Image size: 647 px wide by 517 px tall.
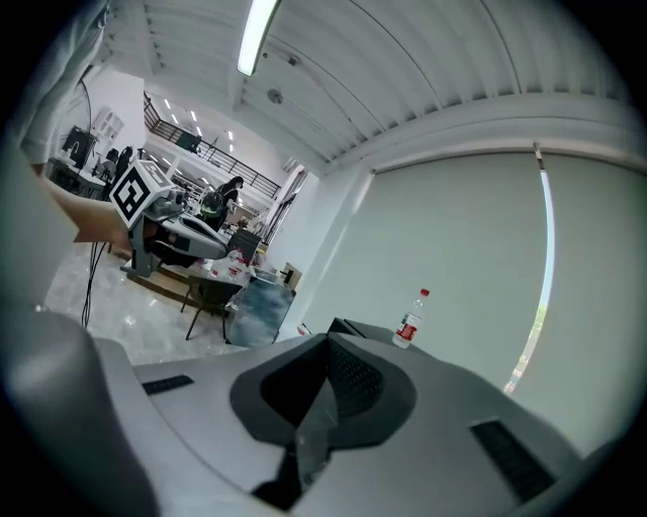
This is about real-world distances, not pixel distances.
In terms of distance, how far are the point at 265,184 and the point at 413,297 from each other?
6915 mm

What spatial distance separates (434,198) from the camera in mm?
1044

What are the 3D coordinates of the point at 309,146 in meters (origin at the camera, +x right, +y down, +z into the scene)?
(-0.299, -1.951, 2.291)

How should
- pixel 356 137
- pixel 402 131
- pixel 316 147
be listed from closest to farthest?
pixel 402 131, pixel 356 137, pixel 316 147

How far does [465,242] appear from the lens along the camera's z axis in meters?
0.766

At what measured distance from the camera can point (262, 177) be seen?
580.0 centimetres

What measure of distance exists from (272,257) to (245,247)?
588mm

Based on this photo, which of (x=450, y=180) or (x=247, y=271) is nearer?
(x=450, y=180)

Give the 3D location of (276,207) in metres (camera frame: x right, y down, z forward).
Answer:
(-2.099, -2.140, 5.976)

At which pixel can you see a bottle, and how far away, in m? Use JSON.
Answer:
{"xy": [409, 320], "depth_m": 0.491}

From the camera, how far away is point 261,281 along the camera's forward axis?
1418mm

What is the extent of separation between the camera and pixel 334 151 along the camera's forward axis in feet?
7.228

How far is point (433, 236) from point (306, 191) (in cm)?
275.8

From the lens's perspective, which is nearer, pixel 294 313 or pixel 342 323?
pixel 342 323

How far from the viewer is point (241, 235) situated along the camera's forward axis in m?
2.539

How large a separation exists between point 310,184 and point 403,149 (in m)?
2.173

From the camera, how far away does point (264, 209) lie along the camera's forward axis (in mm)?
6231

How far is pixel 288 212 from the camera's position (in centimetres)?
353.5
